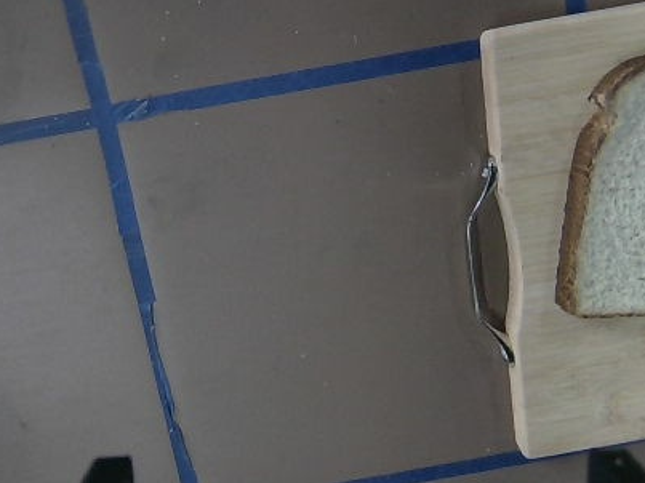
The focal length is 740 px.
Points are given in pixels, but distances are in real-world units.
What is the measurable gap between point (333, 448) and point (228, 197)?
6.36 inches

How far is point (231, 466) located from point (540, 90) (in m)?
0.268

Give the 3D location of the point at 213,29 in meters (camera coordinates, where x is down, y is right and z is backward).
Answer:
(-0.102, -0.052, -0.353)

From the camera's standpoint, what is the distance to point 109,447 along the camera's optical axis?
1.394ft

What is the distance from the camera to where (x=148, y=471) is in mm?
432

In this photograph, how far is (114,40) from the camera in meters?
0.351

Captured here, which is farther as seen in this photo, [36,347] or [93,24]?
[36,347]

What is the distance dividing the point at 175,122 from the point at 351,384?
6.90 inches

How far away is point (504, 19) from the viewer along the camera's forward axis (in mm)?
362

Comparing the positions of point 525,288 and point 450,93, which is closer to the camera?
point 450,93

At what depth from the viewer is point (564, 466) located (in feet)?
1.483

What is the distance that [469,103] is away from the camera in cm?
37.5

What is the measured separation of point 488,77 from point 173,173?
163 mm

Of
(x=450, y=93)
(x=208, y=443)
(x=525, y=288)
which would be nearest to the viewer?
(x=450, y=93)

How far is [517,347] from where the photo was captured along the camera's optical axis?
16.07 inches

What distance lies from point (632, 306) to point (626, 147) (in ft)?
0.277

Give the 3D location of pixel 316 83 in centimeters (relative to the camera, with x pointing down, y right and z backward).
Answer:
(-7.8, -0.3, -36.5)

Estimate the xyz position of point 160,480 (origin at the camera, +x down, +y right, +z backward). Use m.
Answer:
(0.138, -0.093, -0.435)

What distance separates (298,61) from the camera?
36.1 centimetres

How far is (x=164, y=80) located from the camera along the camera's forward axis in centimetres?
35.9

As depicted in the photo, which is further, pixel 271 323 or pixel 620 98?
pixel 271 323

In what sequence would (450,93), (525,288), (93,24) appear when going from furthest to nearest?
(525,288) → (450,93) → (93,24)

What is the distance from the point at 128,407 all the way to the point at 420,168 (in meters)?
0.207
